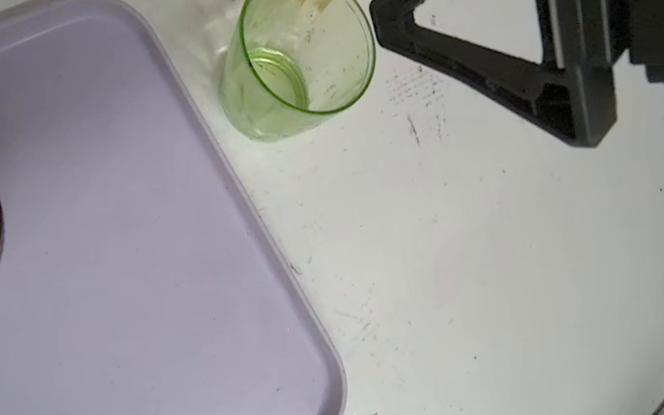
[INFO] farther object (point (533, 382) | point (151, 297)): point (533, 382)
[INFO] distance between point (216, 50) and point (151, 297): 5.7 inches
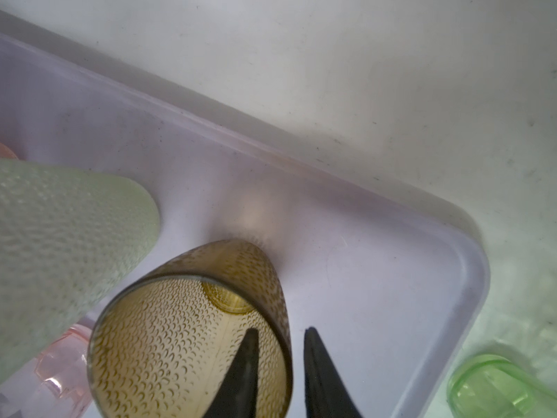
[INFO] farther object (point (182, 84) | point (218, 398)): point (182, 84)
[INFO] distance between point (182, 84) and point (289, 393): 6.2 inches
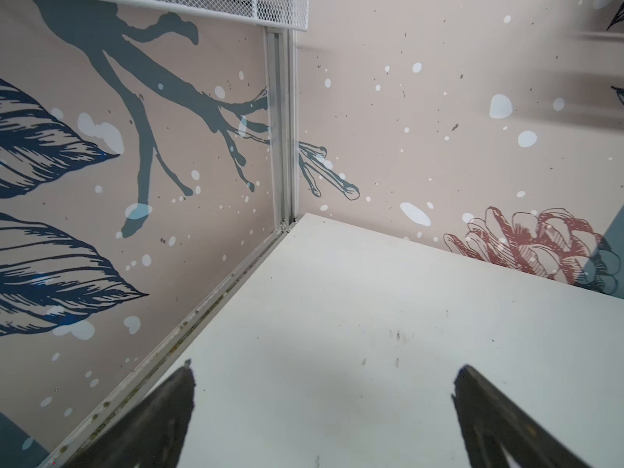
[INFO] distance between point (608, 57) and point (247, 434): 22.9 inches
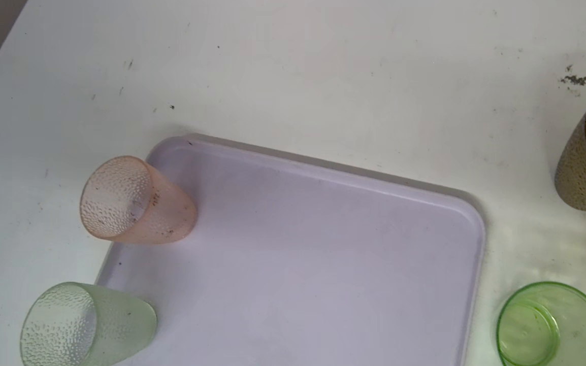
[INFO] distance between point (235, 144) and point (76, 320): 8.7 inches
